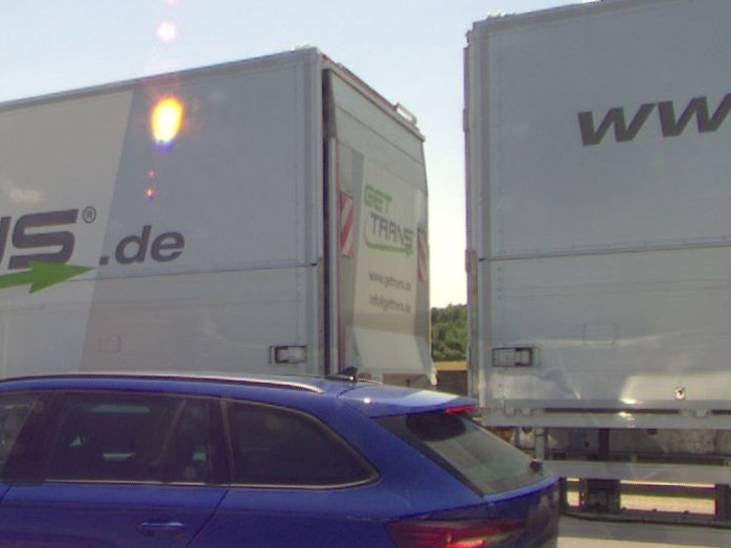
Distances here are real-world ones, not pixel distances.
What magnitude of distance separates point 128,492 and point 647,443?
400cm

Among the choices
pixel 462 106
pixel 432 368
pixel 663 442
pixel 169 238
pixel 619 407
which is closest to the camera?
pixel 619 407

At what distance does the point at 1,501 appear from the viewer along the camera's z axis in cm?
420

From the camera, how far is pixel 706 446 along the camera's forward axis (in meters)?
6.92

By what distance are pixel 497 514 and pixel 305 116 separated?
3884 millimetres

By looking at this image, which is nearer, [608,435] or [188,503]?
[188,503]

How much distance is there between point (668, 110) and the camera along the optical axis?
6699mm

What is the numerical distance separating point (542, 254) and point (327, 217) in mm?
1435

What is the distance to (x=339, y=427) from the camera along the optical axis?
13.2ft

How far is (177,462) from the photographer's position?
160 inches

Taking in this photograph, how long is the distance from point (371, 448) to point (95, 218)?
15.4ft

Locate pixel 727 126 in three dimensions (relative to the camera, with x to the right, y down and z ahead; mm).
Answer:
(1977, -786, 6585)

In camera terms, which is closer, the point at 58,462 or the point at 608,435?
the point at 58,462

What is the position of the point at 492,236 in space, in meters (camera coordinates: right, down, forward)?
(0.75, -0.22, 6.92)

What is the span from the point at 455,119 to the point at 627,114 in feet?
3.30

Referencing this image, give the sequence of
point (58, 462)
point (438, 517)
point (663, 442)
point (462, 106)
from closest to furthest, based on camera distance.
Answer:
point (438, 517)
point (58, 462)
point (462, 106)
point (663, 442)

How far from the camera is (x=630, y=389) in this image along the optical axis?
6822mm

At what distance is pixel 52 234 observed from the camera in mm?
8030

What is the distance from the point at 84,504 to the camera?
406 cm

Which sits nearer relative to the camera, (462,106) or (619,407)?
(619,407)

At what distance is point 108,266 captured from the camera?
7833 mm

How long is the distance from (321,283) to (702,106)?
246cm

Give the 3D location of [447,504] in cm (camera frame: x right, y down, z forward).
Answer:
(28, 80, 382)
